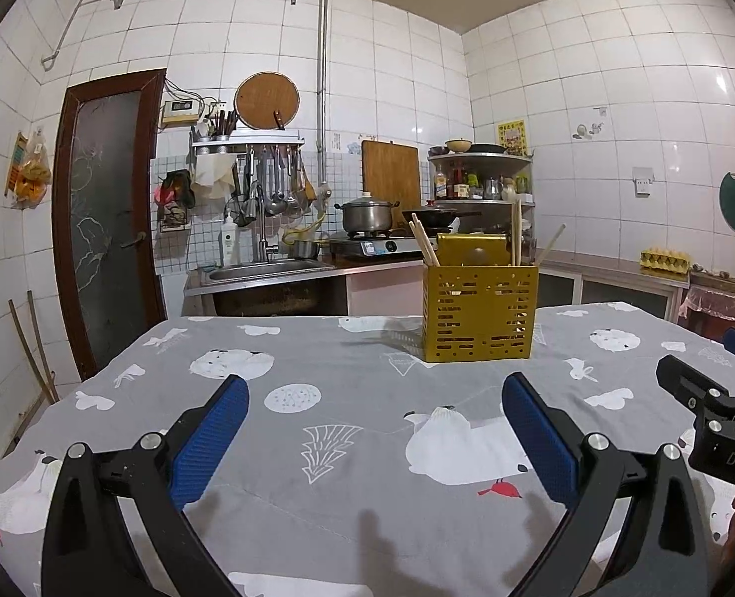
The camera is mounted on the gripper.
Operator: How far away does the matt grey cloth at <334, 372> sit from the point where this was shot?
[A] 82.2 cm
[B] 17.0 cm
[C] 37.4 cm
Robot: [C]
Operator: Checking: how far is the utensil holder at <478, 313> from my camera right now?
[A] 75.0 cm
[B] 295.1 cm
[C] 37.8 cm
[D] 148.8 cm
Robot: [C]
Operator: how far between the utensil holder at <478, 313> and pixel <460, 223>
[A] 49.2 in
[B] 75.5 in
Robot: [B]
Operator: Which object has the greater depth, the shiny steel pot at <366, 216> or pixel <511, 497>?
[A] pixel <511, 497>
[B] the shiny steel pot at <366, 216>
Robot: [B]
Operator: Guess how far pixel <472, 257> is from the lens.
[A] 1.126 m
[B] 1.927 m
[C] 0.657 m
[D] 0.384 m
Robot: [D]
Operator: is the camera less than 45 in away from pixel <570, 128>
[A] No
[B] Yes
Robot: [A]
